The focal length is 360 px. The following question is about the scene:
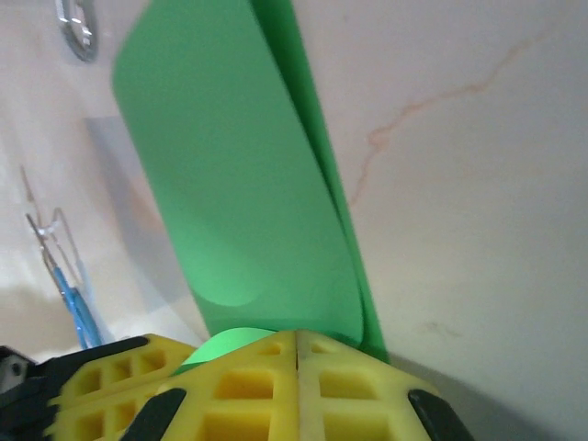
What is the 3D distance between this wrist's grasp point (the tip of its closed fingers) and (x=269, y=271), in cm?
2.7

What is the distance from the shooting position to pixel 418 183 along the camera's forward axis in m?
0.07

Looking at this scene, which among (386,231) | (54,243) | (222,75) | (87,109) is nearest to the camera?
(386,231)

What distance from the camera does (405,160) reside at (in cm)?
6.7

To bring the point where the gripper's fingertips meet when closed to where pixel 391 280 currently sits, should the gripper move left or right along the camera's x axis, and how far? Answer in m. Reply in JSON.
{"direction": "right", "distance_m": 0.020}

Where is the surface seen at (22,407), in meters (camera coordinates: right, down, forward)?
(-0.102, 0.071, 0.135)

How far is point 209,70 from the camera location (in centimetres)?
10.1

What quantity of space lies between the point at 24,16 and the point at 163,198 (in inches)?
9.47

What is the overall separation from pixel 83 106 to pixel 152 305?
132 millimetres

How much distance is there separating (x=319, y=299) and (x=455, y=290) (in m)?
0.04

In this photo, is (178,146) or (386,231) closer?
(386,231)

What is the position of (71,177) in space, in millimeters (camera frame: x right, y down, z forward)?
(-196, -38, 317)

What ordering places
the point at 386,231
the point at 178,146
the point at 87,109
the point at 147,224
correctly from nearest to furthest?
1. the point at 386,231
2. the point at 178,146
3. the point at 147,224
4. the point at 87,109

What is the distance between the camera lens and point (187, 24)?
100 millimetres

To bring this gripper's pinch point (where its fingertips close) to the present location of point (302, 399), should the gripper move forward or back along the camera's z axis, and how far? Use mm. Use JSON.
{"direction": "back", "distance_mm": 33}

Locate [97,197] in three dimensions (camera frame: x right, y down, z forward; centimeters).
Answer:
(-14.0, -1.6, 25.9)

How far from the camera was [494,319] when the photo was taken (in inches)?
2.45

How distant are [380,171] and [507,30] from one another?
3.0 centimetres

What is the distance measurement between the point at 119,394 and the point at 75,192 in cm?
23.8

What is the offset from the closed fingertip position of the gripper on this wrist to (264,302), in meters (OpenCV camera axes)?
(-0.011, -0.006, 0.027)

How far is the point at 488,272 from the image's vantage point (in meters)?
0.06

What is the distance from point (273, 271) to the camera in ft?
0.36

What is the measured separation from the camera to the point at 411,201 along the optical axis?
2.69 inches

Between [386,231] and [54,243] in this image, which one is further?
[54,243]

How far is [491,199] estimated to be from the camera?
5.7 cm

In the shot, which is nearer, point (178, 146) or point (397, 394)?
point (397, 394)
